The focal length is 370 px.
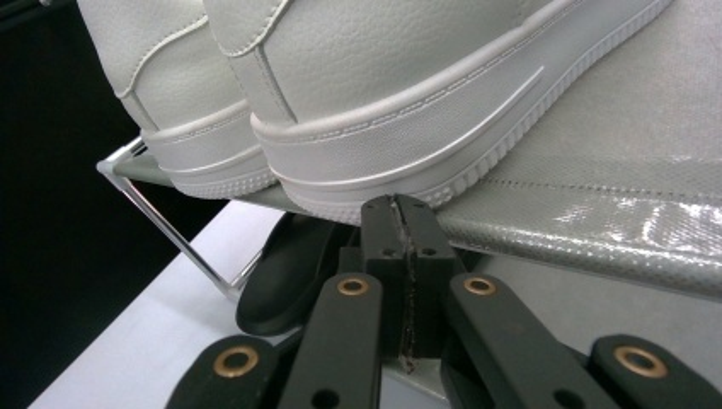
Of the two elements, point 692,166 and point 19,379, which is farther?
point 19,379

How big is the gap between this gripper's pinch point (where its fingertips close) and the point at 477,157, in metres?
0.039

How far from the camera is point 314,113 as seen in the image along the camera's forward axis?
0.387 ft

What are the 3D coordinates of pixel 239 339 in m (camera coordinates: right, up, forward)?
(-0.020, -0.022, 0.060)

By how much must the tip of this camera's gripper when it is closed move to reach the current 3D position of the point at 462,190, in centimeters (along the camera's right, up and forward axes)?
(2.4, 1.3, 0.7)

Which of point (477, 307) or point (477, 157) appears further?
point (477, 157)

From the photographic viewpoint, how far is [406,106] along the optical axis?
0.360ft

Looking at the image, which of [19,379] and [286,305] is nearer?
[286,305]

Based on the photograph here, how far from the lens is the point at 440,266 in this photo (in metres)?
0.078

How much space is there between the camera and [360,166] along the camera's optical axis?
11.4 centimetres

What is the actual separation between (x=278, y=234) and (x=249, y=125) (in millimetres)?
261

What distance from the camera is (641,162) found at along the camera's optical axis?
103 millimetres

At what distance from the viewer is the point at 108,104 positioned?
1033 mm

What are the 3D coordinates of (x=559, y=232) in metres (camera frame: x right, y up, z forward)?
(0.052, -0.007, 0.095)

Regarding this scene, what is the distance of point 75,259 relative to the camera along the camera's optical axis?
3.373 ft

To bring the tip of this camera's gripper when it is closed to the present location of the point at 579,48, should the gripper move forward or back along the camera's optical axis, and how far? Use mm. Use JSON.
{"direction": "forward", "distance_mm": 21}

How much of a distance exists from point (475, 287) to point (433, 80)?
6.3 centimetres

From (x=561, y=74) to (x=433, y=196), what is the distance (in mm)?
74

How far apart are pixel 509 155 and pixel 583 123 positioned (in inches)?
1.05

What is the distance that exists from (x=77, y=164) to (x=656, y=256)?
1248 millimetres

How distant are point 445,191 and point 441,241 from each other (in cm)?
2.9

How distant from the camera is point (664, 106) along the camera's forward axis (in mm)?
117

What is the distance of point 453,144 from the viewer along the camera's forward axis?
115 mm

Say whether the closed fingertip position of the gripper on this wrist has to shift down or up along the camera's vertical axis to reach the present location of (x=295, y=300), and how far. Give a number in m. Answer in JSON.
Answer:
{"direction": "down", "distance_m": 0.075}

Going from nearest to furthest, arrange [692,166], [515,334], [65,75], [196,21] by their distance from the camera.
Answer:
[515,334]
[692,166]
[196,21]
[65,75]

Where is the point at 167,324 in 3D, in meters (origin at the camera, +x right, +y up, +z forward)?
(-0.221, -0.138, 0.424)

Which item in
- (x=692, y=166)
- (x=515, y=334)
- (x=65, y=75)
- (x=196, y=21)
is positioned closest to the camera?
(x=515, y=334)
